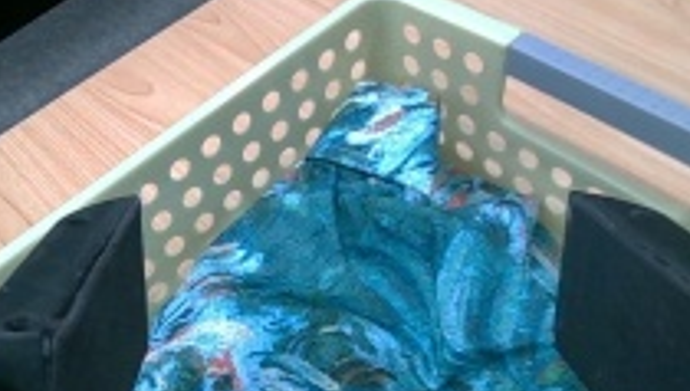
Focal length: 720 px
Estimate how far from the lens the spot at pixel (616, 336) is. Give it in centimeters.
9.3
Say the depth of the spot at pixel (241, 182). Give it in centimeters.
28.5
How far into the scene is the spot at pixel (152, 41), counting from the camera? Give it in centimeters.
42.3
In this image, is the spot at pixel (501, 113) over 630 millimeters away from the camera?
No
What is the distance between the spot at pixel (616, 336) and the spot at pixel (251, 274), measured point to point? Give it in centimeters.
18.2
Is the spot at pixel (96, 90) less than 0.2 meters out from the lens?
No
